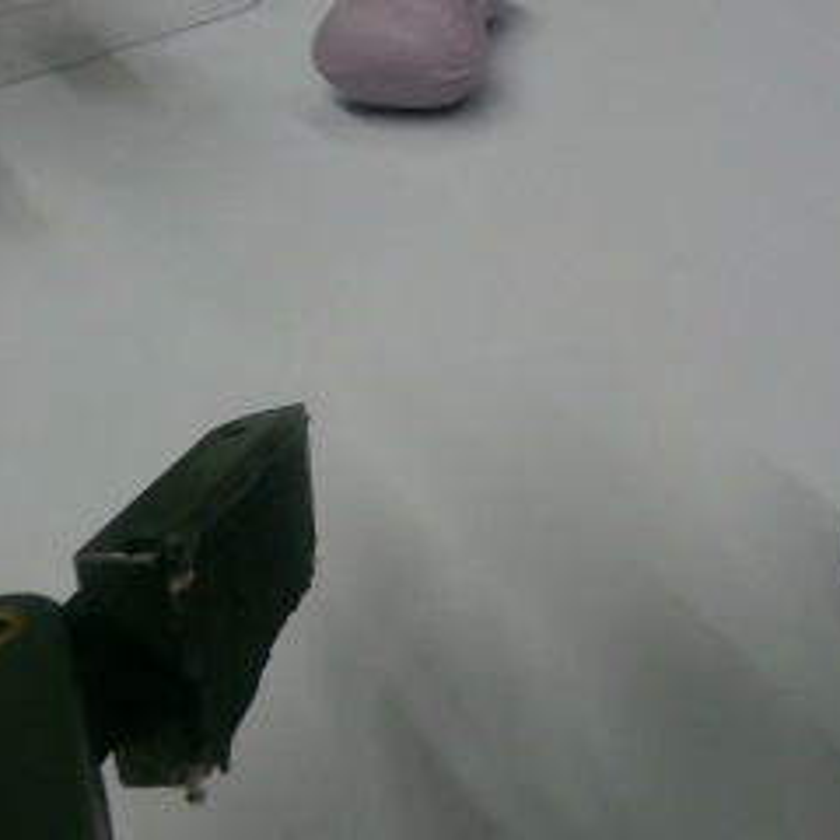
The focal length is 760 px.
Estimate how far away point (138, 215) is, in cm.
19.9
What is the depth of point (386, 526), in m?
0.137
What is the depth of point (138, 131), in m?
0.226
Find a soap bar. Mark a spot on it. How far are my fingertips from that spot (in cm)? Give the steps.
Where the fingertips would meet: at (570, 463), depth ≈ 11.2 cm
Soap bar: at (400, 43), depth ≈ 20.7 cm
Ahead = object depth - fingertip depth = 20.7 - 11.2 = 9.5 cm
Right of the fingertips ≈ -3.9 cm
Down from the fingertips ≈ -10.9 cm
Total distance = sqrt(ahead^2 + right^2 + down^2) = sqrt(9.5^2 + (-3.9)^2 + (-10.9)^2) = 15.0 cm
